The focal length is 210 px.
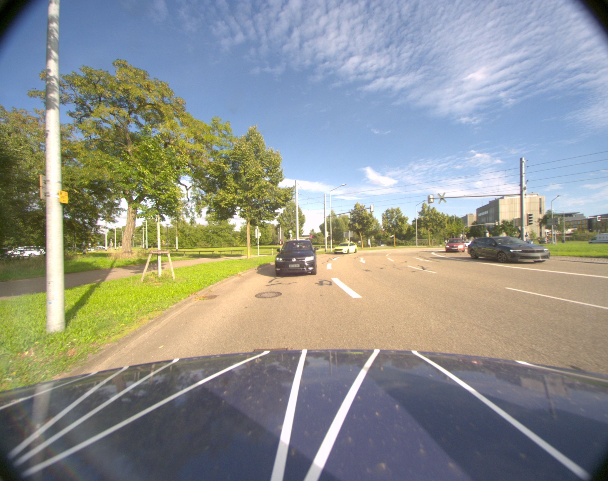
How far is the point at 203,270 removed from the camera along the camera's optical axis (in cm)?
1274

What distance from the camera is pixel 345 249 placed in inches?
1030

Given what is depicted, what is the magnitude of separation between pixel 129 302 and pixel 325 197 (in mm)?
28350

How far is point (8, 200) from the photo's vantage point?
8.95 metres

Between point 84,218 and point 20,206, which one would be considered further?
point 84,218

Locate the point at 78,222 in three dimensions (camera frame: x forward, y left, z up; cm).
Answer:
(1882, 1997, 180)

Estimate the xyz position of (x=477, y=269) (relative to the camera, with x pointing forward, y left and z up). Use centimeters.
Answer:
(1060, -856, -130)

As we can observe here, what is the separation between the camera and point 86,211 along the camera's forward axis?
19.3 m

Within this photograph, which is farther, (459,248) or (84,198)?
(459,248)

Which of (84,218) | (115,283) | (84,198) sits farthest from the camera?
(84,218)

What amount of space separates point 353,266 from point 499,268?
7152 millimetres

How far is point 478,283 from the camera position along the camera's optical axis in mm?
7477

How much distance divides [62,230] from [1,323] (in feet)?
69.0

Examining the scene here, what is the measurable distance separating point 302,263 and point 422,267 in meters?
7.20

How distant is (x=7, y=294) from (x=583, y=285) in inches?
733

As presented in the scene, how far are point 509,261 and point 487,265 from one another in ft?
7.73

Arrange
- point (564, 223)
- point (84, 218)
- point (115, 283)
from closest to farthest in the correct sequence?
1. point (115, 283)
2. point (84, 218)
3. point (564, 223)

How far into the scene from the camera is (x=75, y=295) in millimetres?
6780

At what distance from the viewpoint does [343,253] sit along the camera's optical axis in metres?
26.3

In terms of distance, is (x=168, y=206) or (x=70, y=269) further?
(x=70, y=269)

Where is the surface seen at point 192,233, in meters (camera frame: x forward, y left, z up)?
(57.90, 30.66, 2.65)

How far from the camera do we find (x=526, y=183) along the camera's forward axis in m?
16.5

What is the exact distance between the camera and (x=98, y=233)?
20.9m
